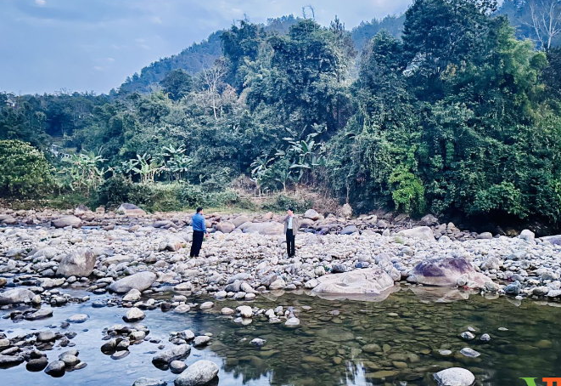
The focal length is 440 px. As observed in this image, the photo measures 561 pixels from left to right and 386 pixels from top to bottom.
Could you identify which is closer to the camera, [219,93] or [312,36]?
[312,36]

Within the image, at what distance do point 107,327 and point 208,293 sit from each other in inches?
96.2

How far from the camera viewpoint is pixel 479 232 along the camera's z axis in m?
18.7

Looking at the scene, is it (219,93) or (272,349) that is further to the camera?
(219,93)

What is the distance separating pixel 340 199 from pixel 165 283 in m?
14.6

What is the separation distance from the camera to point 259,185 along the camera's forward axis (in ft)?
86.1

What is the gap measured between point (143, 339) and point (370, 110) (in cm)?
1803

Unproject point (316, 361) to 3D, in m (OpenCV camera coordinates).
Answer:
(0.48, 2.25, 5.96)

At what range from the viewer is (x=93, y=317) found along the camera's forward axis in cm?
773

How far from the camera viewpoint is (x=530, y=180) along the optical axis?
17.7m

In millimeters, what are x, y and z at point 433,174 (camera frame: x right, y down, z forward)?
(6957, -833, 19906)

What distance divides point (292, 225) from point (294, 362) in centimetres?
609

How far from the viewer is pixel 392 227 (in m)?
19.2

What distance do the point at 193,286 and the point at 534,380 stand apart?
21.6 feet

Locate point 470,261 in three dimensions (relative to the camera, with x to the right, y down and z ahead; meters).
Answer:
(4.72, 1.69, 10.86)

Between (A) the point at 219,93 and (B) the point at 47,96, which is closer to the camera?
(A) the point at 219,93

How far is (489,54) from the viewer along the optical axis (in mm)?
19432

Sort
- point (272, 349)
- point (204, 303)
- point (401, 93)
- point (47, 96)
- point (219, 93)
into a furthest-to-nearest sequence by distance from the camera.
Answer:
1. point (47, 96)
2. point (219, 93)
3. point (401, 93)
4. point (204, 303)
5. point (272, 349)

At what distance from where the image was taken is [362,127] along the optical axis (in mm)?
22168

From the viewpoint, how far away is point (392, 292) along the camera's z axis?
9228mm

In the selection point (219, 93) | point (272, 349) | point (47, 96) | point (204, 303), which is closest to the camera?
point (272, 349)

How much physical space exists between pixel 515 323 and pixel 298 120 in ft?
68.9

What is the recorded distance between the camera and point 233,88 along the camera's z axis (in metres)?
37.3
